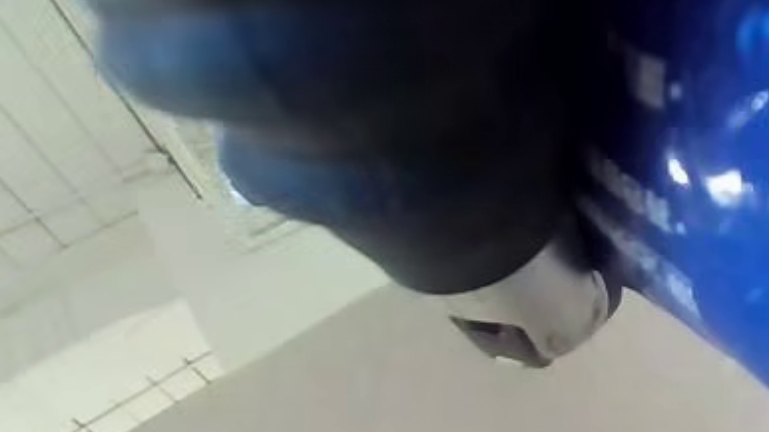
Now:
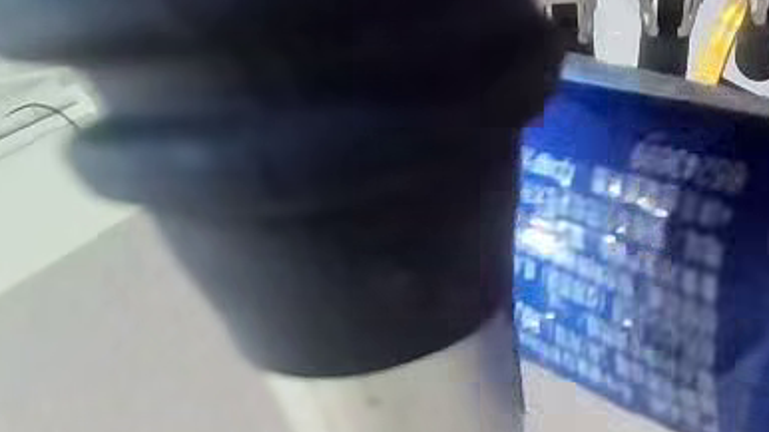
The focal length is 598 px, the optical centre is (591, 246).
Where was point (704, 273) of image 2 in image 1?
moved
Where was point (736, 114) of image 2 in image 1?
moved
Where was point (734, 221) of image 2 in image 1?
moved
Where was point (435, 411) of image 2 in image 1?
moved
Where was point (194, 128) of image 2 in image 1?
moved
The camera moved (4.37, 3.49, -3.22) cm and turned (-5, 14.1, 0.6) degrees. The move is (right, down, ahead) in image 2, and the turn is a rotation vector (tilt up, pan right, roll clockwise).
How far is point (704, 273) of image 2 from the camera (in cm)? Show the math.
Match in image 1: it moved, so can't triangulate
Depth by eye ≈ 9.2 cm
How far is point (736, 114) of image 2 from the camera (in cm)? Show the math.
Match in image 1: it moved, so can't triangulate
Depth by eye ≈ 8.4 cm
